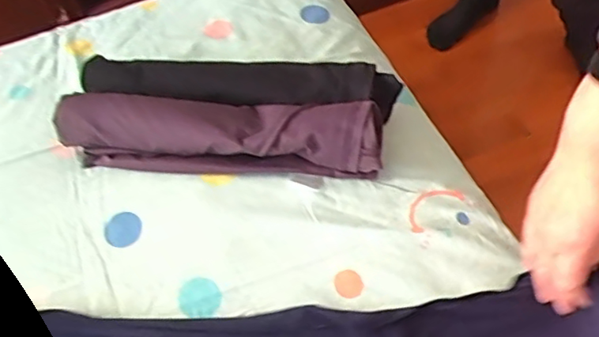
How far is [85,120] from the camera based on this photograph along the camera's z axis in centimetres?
72.1

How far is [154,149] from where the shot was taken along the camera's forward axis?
2.299 ft

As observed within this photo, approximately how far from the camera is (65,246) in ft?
2.175

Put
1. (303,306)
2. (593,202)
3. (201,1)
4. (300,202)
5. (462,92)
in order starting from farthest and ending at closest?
(462,92), (201,1), (300,202), (303,306), (593,202)

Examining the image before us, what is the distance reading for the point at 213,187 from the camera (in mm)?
688

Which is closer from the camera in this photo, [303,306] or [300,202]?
[303,306]

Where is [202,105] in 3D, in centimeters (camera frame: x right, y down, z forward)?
(-11.5, -7.4, 71.1)

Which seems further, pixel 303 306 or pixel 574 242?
pixel 303 306

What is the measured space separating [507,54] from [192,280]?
1.228 m

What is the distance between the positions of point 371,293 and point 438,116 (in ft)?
3.000

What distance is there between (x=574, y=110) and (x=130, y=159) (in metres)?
0.482

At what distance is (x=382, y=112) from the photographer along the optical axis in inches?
27.25

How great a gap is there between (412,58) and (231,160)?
952 mm

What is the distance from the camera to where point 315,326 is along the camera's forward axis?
56.8 centimetres

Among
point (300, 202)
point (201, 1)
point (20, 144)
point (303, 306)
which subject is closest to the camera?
point (303, 306)

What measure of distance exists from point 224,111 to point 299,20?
254 mm

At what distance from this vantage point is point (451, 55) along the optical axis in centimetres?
154.9

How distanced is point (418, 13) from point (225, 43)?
95.1 cm

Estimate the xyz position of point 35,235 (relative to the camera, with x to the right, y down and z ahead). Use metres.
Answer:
(-0.293, 0.074, 0.664)

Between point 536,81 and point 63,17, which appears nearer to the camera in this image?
point 63,17

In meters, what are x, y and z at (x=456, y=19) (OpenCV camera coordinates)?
(0.407, -0.386, 1.555)

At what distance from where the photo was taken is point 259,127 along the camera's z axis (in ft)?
2.249

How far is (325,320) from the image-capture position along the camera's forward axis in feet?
1.878
